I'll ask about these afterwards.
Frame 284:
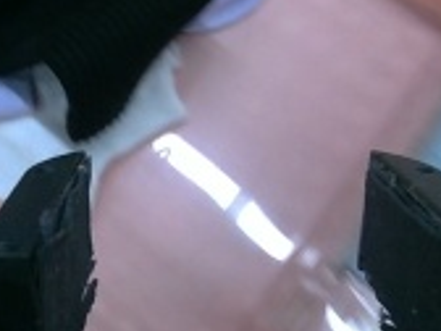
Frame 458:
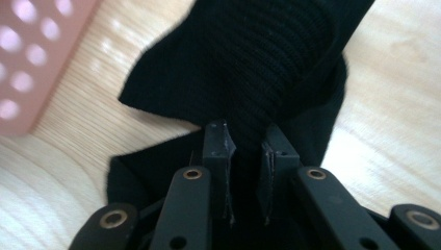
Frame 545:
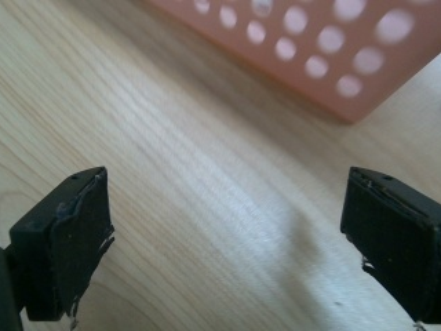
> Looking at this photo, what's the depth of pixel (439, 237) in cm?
6.5
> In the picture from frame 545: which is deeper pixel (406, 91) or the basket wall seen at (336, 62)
pixel (406, 91)
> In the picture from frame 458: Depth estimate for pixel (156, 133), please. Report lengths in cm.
12.9
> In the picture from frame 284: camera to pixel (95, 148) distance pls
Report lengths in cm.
21.8
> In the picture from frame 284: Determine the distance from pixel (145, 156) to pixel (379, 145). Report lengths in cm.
9.1
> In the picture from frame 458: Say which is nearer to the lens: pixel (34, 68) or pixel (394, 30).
pixel (34, 68)
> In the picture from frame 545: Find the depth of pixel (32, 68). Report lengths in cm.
14.6
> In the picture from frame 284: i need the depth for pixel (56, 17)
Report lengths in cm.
20.9
